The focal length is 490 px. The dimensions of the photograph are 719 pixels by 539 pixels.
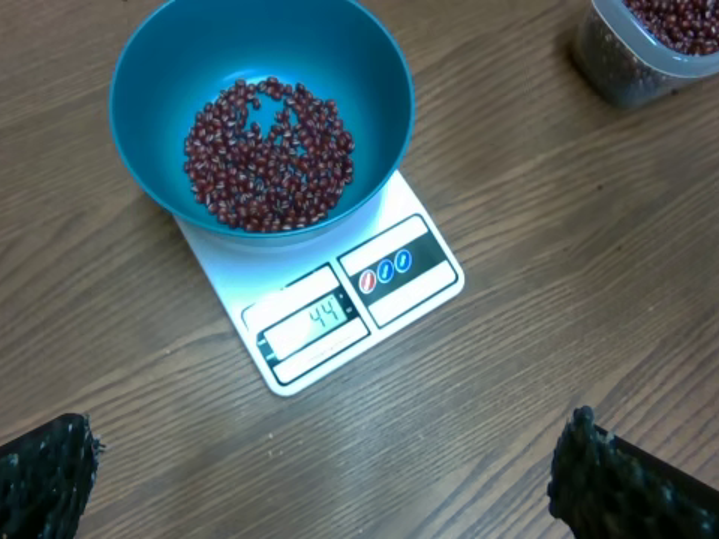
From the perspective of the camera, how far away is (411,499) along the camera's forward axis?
1.013 feet

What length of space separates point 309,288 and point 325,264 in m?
0.02

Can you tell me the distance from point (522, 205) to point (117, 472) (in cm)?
33.6

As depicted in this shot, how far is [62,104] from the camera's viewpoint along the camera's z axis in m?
0.36

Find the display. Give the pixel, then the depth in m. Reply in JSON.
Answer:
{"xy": [319, 318], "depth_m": 0.318}

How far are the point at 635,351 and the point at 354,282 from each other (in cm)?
20.8

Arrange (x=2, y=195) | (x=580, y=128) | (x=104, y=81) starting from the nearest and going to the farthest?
(x=2, y=195) → (x=104, y=81) → (x=580, y=128)

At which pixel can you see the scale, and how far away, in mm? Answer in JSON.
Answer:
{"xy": [226, 276], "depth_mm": 315}

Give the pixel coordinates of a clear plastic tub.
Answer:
(676,38)

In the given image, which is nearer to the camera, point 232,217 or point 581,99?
point 232,217

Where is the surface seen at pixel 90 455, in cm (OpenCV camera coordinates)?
(-5.4, 3.7, 9.3)

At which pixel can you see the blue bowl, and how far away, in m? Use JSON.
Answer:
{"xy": [152, 90], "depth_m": 0.287}

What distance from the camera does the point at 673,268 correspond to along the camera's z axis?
14.81 inches

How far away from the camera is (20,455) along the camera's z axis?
2.83 inches

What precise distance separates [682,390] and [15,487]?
15.63 inches

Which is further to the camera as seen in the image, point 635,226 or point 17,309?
point 635,226

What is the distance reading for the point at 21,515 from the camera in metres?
0.07

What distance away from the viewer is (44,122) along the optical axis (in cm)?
35.6

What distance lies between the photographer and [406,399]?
0.33 meters

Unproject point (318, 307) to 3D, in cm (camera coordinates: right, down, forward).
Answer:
(-2.7, 2.5, 31.9)

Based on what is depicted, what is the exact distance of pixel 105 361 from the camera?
311mm
